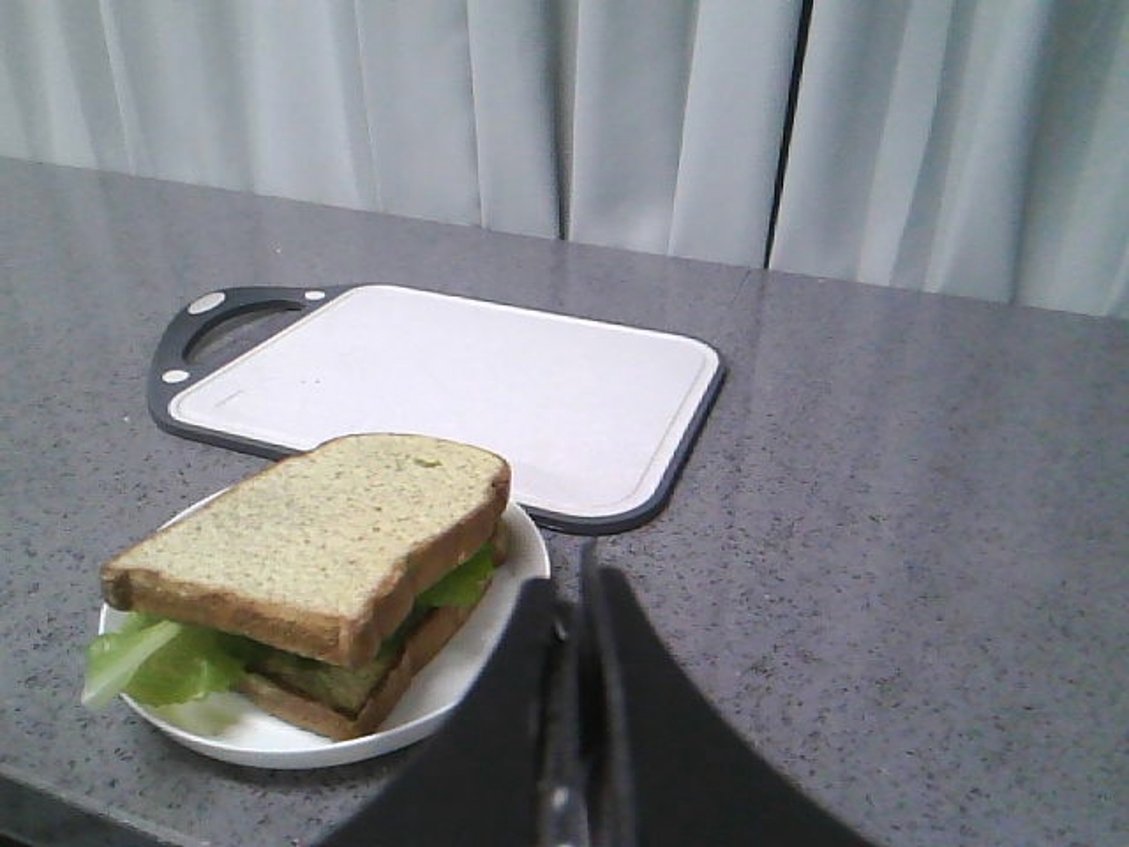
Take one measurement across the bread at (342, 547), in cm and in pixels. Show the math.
Actual span ~ 13.7 cm
Edges: (212, 626), (496, 455)
Span in the image = sqrt((496 - 212)**2 + (626 - 455)**2) = 332 px
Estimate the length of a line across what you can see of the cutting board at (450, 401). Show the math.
Actual span ~ 35.8 cm
Edges: (160, 349), (691, 445)
Span in the image = sqrt((691 - 160)**2 + (445 - 349)**2) = 540 px
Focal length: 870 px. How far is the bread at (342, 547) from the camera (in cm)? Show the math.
Depth = focal length * actual span / span in the image = 870 * 13.7 / 332 = 35.9 cm
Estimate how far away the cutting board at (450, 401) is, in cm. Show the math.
Depth = focal length * actual span / span in the image = 870 * 35.8 / 540 = 57.7 cm
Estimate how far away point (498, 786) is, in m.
0.069
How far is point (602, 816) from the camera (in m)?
0.076
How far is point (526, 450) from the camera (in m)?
0.495
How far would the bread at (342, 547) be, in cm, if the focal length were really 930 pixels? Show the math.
Depth = focal length * actual span / span in the image = 930 * 13.7 / 332 = 38.4 cm
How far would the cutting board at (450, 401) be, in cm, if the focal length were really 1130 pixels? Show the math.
Depth = focal length * actual span / span in the image = 1130 * 35.8 / 540 = 74.9 cm
